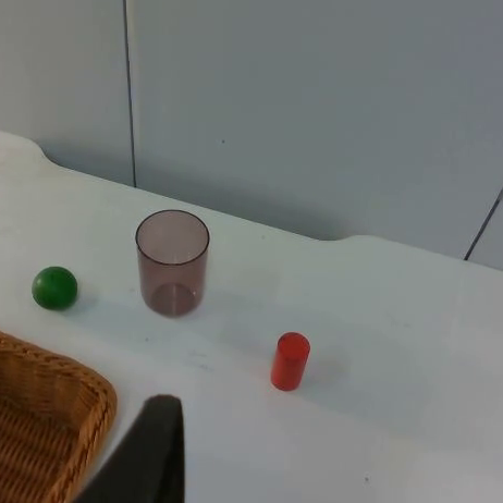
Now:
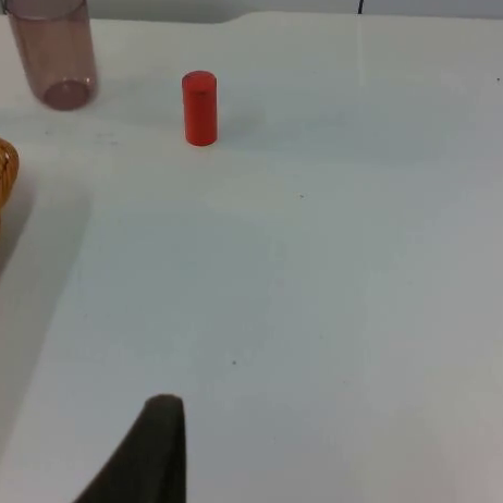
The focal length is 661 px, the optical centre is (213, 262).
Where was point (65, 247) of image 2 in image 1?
hidden
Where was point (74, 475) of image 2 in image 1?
out of view
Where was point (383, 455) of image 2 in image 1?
out of view
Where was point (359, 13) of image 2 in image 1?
[465, 260]
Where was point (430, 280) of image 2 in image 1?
out of view
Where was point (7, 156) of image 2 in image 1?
[107, 401]
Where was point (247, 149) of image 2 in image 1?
[326, 405]
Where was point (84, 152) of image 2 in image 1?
[175, 372]
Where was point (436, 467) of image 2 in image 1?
out of view
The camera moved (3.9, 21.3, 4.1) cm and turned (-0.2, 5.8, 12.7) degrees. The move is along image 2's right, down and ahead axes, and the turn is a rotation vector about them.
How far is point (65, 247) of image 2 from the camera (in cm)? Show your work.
Match in image 1: hidden, so can't triangulate
Depth by eye ≈ 51.7 cm
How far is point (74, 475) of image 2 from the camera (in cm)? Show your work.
Match in image 1: out of view, so can't triangulate
Depth by eye ≈ 39.7 cm
